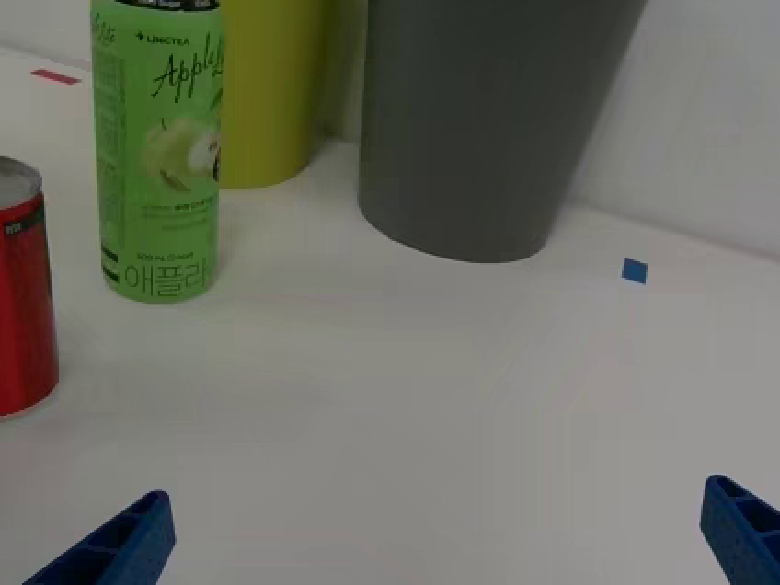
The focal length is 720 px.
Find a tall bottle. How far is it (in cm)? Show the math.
Pixel: (160, 102)
Opposite edges: (92, 95), (223, 95)
Size in the image = 223 - 92 = 131 px
True size ≈ 6.3 cm
Depth = focal length * true size / size in the image = 720 * 6.3 / 131 = 34.6 cm
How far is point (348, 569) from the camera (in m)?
0.285
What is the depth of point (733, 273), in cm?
59.8
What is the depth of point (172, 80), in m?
0.344
